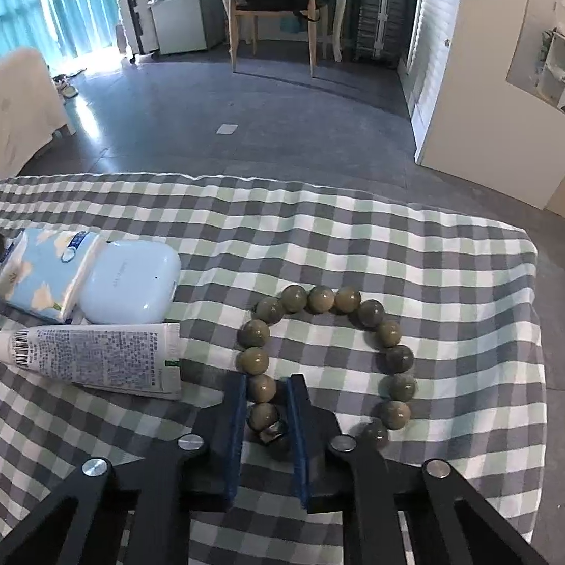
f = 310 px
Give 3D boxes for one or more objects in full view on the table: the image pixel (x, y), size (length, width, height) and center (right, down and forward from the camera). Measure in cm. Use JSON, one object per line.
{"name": "light blue earbuds case", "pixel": [133, 282], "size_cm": [4.7, 4.4, 1.6], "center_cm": [-7.2, 0.1, 14.0]}

